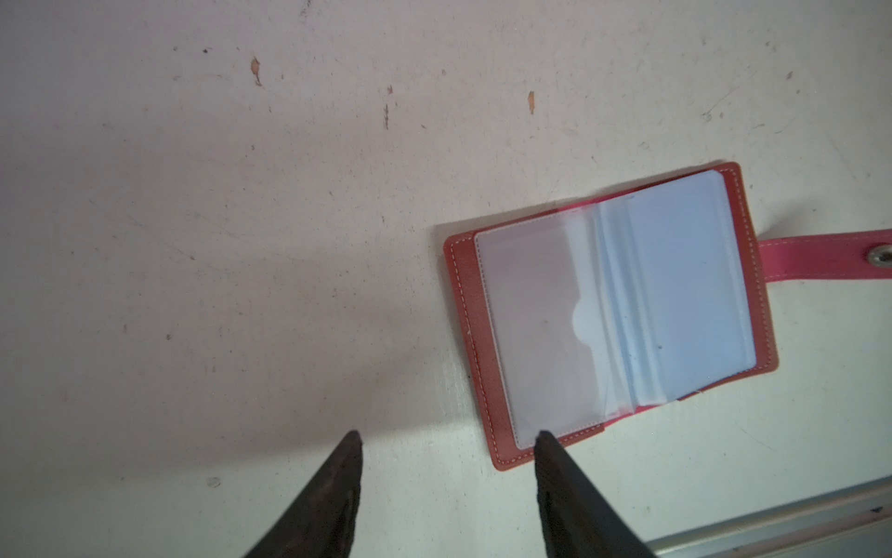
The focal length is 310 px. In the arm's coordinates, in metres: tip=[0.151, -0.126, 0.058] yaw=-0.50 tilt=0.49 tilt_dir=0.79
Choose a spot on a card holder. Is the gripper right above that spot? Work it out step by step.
Card holder: pixel (613, 315)
Spot straight below the gripper: (430, 393)
Offset right in the image ≈ 0.087 m
Offset up in the image ≈ 0.032 m
Image right, in the arm's axes = (cos(yaw), sin(yaw)) = (cos(-0.50), sin(-0.50)) = (0.878, -0.479)
Image up, in the arm's axes = (-sin(yaw), cos(yaw)) = (0.479, 0.878)
Move = offset right · image right + offset up · image up = 0.087 · (0.878, -0.479) + 0.032 · (0.479, 0.878) = (0.092, -0.014) m
Goal = tip + move = (0.151, -0.126) + (0.092, -0.014) = (0.243, -0.140) m
Length of the move = √(0.092² + (-0.014)²) = 0.093 m
Lined up (within 0.02 m)? 0.093 ≥ 0.02, so no
